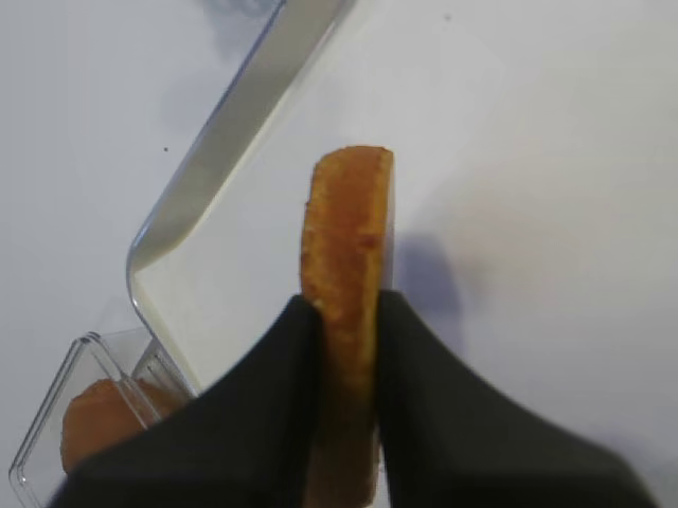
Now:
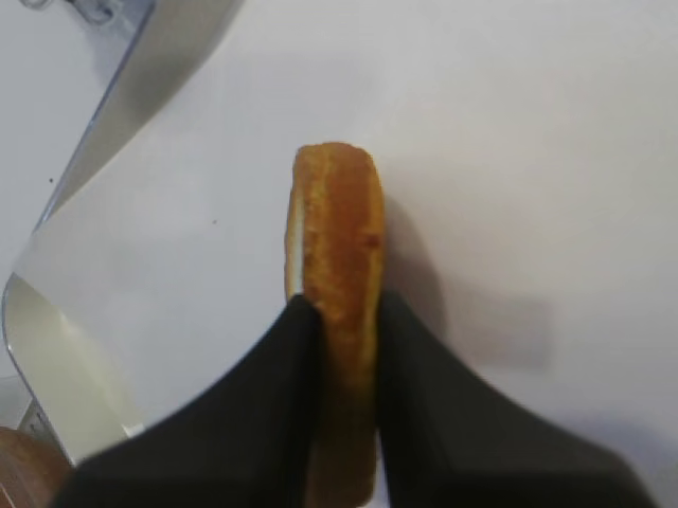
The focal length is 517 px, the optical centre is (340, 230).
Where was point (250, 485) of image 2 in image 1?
on the gripper
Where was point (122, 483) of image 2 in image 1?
on the gripper
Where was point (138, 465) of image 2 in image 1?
on the gripper
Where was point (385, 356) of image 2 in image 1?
on the gripper
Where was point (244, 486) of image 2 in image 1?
on the gripper
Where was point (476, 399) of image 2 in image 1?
on the gripper
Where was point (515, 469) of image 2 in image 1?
on the gripper
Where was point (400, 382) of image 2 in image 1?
on the gripper
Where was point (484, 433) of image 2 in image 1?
on the gripper
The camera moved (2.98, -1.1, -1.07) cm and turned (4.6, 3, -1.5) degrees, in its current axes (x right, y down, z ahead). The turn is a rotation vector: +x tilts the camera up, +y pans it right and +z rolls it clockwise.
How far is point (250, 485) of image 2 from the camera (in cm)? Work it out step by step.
Match in image 1: it moves with the camera, so can't triangulate
Estimated depth ≈ 5.0 cm
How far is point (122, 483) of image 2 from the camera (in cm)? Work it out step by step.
Match in image 1: it moves with the camera, so can't triangulate
Estimated depth ≈ 5.1 cm
